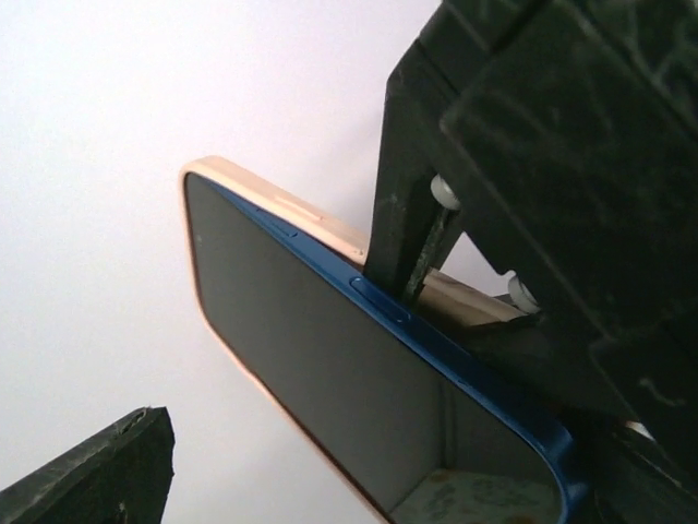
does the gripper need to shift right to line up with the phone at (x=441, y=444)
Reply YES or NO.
YES

